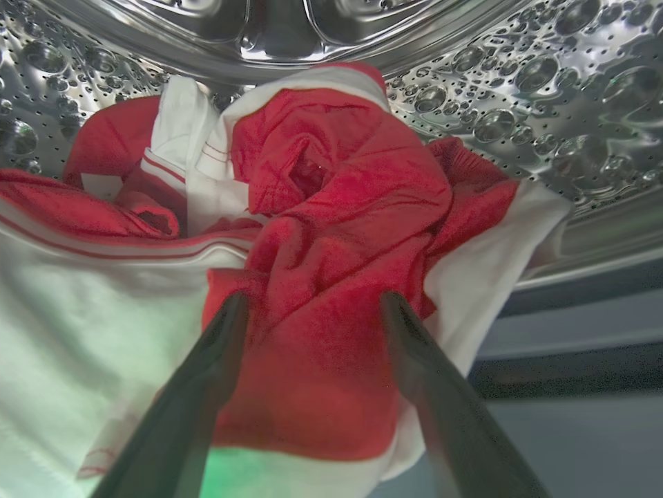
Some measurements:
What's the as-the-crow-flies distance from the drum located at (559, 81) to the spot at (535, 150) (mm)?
~51 millimeters

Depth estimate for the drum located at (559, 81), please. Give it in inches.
~10.3 inches

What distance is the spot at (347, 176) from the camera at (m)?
~0.134 meters

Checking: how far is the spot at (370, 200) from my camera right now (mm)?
~138 millimeters

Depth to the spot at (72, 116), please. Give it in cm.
~22.6 centimeters

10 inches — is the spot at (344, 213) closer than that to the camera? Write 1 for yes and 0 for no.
1

